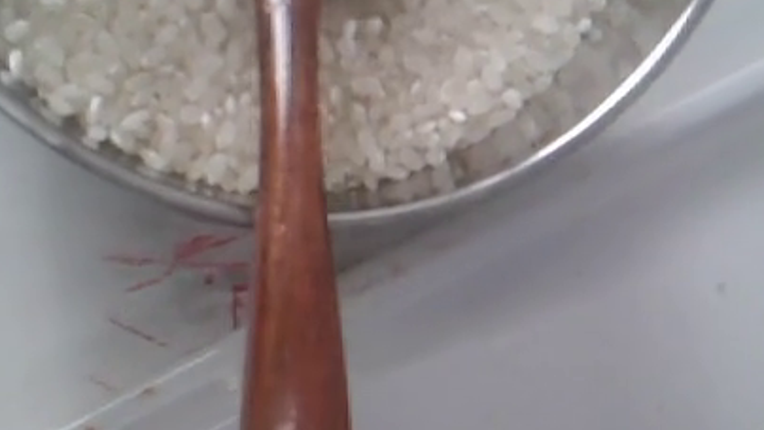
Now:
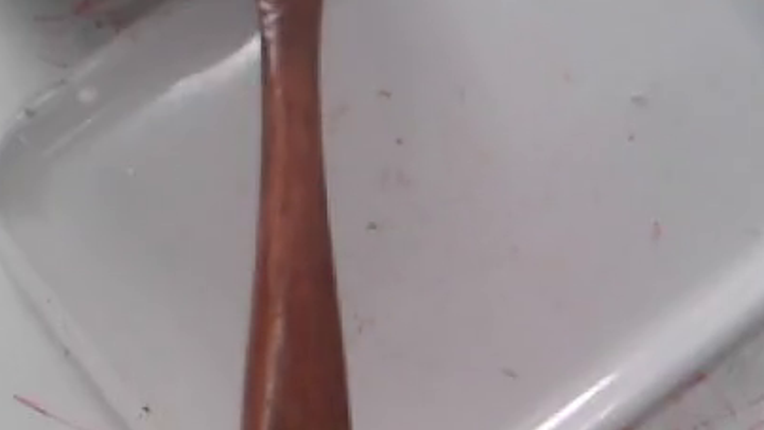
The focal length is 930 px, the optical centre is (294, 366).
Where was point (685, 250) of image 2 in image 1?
out of view
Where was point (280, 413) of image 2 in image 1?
moved
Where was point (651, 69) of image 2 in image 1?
out of view
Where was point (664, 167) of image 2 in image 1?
out of view
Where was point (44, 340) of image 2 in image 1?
out of view
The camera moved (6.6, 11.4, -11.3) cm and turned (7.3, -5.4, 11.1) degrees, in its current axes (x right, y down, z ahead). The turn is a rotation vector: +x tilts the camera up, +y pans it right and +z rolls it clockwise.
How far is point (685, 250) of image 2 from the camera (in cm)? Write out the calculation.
In image 1: out of view, so can't triangulate
Depth by eye ≈ 31.4 cm
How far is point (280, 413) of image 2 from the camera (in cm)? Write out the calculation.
In image 1: it moved, so can't triangulate
Depth by eye ≈ 11.5 cm
